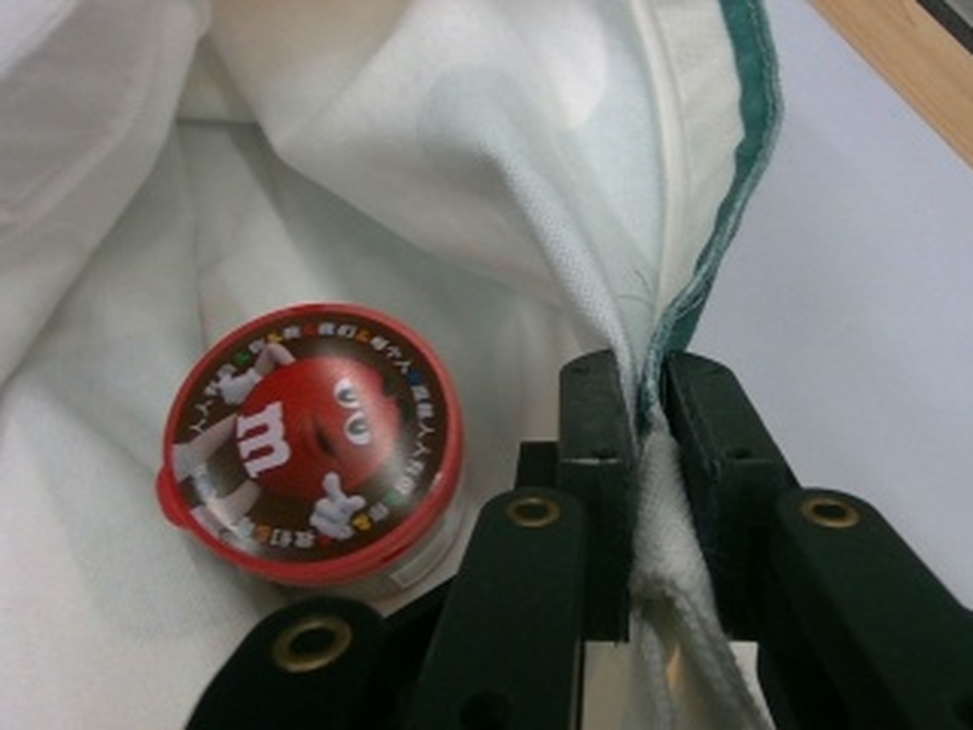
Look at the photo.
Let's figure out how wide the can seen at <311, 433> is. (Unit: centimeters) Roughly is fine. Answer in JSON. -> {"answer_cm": 6}
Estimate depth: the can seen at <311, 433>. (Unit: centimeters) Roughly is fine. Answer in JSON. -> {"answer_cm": 14}
